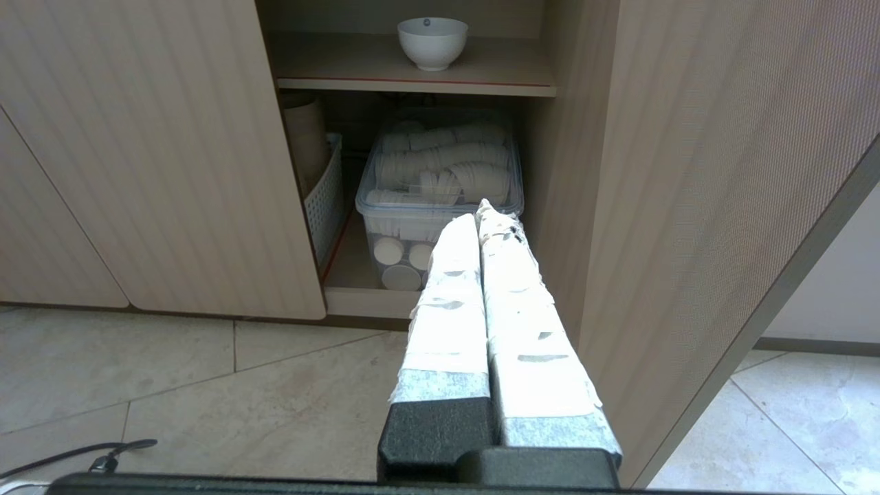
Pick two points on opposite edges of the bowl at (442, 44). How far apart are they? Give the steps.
Physical size ≈ 10.3 cm
Opposite edges: (401, 44), (465, 44)
Size in the image = 465 − 401 = 64 px
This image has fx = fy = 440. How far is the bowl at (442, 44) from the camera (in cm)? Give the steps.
Depth = focal length × physical size ÷ size in the image = 440 × 10.3 ÷ 64 = 70.8 cm
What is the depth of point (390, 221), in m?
0.810
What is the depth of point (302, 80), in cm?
71.5
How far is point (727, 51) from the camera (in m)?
0.298
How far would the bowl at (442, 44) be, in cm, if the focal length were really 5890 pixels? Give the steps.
Depth = focal length × physical size ÷ size in the image = 5890 × 10.3 ÷ 64 = 947.9 cm
